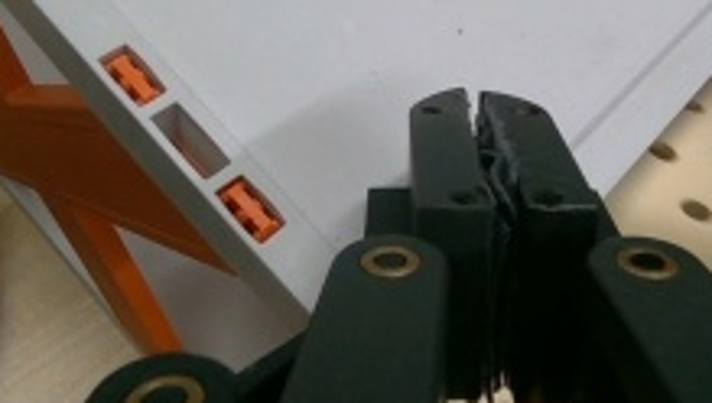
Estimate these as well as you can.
the point at x=154, y=40 depth	11 centimeters
real distance the point at x=40, y=307 to the point at x=154, y=40	17 centimeters
depth reading for the point at x=586, y=27	13 centimeters
the point at x=495, y=73 z distance from camera	13 centimeters
which nearer the point at x=40, y=307 or the point at x=164, y=86	the point at x=164, y=86
the point at x=460, y=56 depth (from camera)	12 centimeters
3D dist the point at x=437, y=76 to the point at x=586, y=27	4 centimeters
the point at x=437, y=76 distance to camera	12 centimeters
